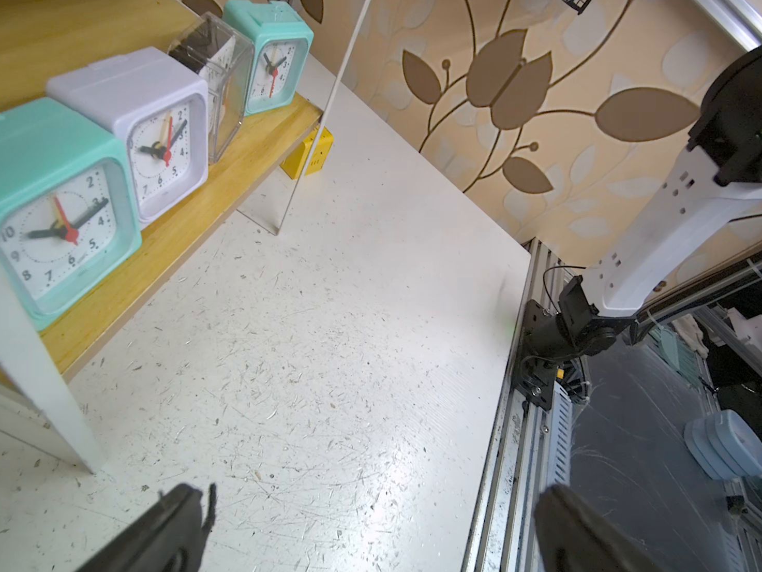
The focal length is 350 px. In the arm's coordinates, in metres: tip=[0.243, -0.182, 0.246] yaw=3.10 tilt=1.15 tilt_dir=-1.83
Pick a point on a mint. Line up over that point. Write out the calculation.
Mint: at (49, 211)
Where the gripper would land: (237, 550)
Error right in the picture: about -0.116 m
Error up in the picture: about 0.082 m
Picture right, in the arm's axes = (cos(yaw), sin(yaw)) = (cos(3.10), sin(3.10)) = (-0.999, 0.042)
Picture up, in the arm's axes = (-sin(yaw), cos(yaw)) = (-0.042, -0.999)
Move = error right * picture right + error up * picture up = -0.116 * (-0.999, 0.042) + 0.082 * (-0.042, -0.999) = (0.112, -0.087) m
New position = tip + move = (0.243, -0.182) + (0.112, -0.087) = (0.355, -0.269) m
Length of the move = sqrt(0.112^2 + (-0.087)^2) = 0.142 m
Already lined up (within 0.02 m)? 0.142 >= 0.02, so no
